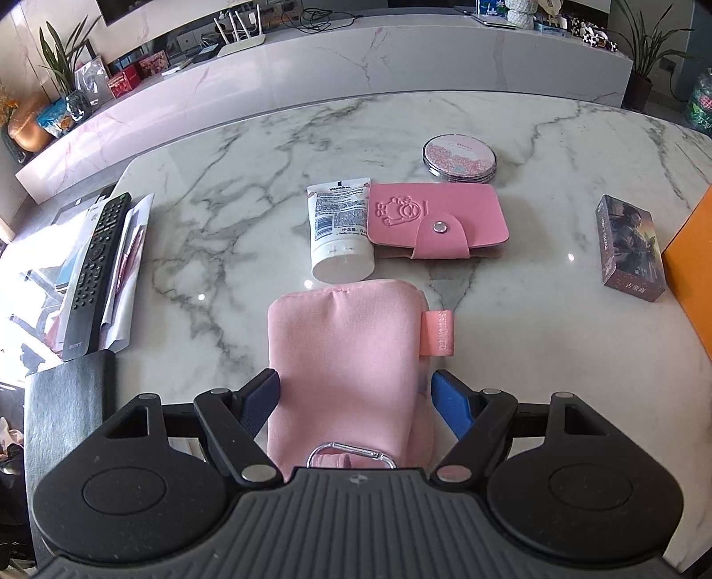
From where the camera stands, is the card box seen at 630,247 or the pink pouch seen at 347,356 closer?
The pink pouch is closer to the camera.

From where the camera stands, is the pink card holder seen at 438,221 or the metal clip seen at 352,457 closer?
The metal clip is closer to the camera.

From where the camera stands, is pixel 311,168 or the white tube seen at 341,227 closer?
The white tube seen at 341,227 is closer to the camera.

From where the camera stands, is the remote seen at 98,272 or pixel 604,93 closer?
The remote seen at 98,272 is closer to the camera.

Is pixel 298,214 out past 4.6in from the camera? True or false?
true

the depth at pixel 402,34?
About 92.5cm.

